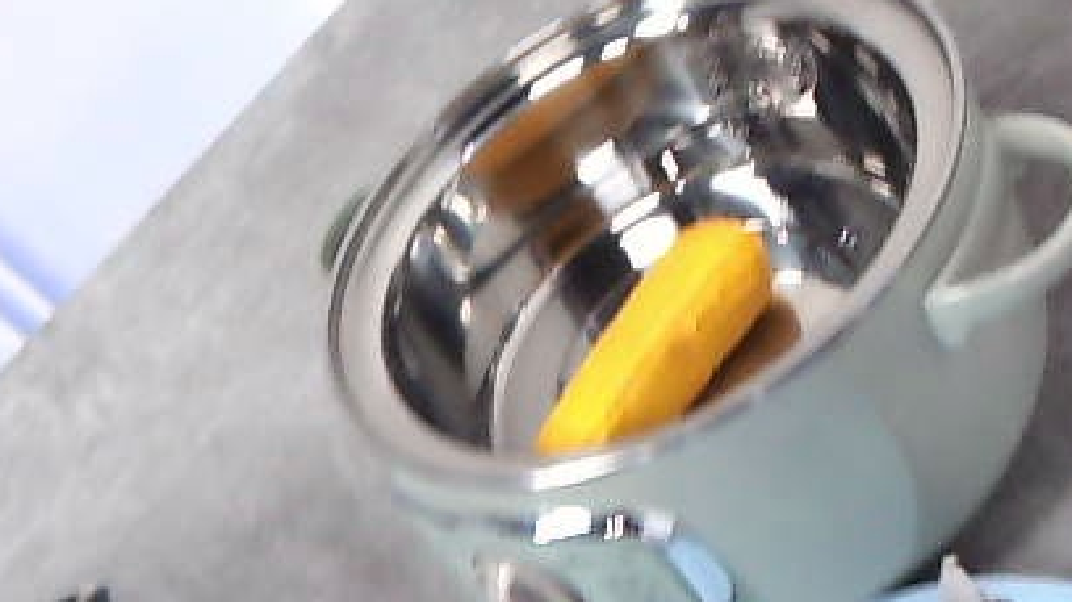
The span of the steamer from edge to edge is 9 inches.
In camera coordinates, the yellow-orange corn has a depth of 17 inches.
